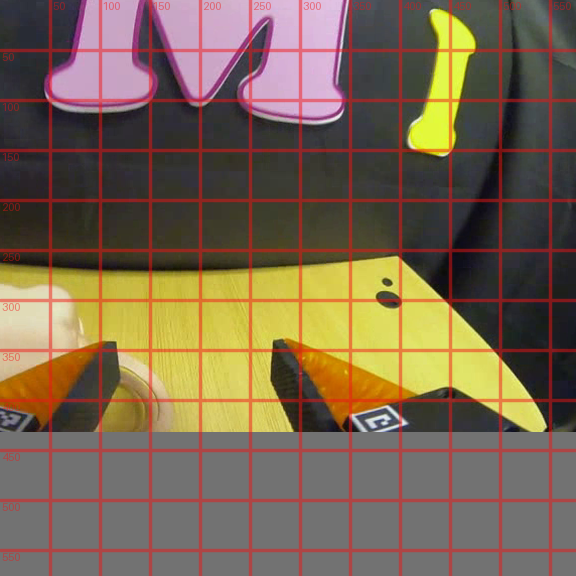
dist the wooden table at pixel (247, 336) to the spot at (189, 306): 0.105 m.
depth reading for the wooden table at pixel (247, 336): 0.453 m.
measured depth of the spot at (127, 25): 0.243 m.
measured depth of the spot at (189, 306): 0.474 m.
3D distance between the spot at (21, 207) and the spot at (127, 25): 0.299 m.
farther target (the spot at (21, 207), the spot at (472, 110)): The spot at (472, 110).
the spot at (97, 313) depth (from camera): 0.400 m.
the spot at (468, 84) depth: 0.526 m.
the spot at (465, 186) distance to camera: 0.706 m.
